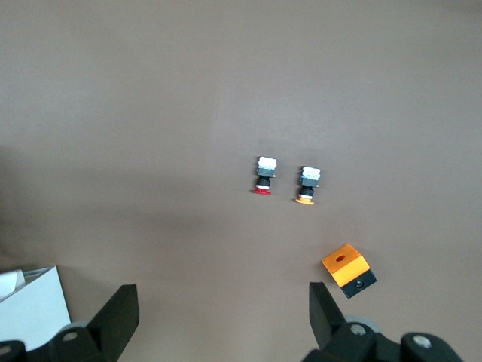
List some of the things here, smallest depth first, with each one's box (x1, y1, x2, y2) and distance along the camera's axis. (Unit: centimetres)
- white box: [0, 266, 71, 351], 54.3 cm
- orange and black block: [322, 244, 377, 298], 57.5 cm

